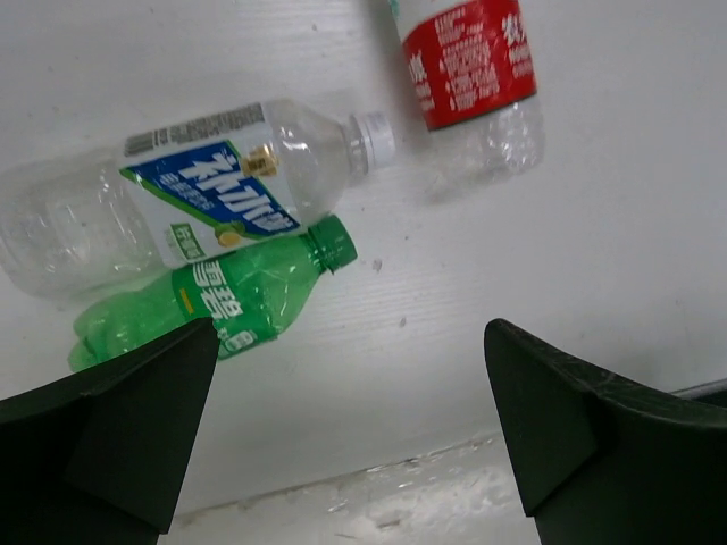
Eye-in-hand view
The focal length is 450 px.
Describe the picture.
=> Three plastic bottles, one green, one clear with a blue and white label and one clear with a red label, are on a white surface, with two dark gripper fingers at the bottom of the view.
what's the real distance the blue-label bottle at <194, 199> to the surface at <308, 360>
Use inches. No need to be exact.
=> The Euclidean distance from the blue-label bottle at <194, 199> to the surface at <308, 360> measures 6 inches.
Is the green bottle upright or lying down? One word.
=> Lying
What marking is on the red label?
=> The red label has white printed characters on it.
